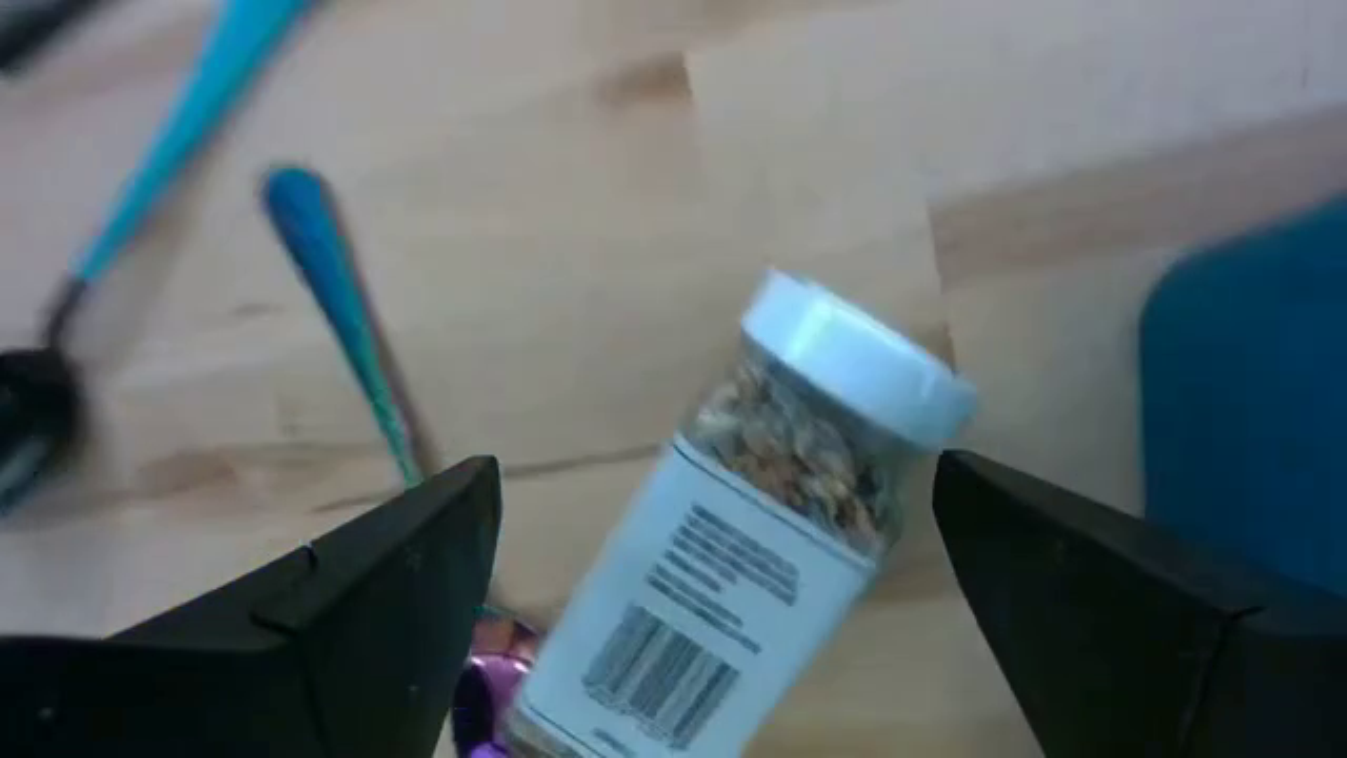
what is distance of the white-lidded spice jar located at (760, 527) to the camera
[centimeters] ~11.7 centimeters.
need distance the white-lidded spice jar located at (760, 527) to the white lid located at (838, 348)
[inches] ~1.3 inches.
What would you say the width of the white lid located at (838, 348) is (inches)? ~0.6 inches.
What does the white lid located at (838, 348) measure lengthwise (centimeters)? ~4.0 centimeters.
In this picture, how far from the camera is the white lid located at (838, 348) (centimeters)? ~11.0 centimeters.
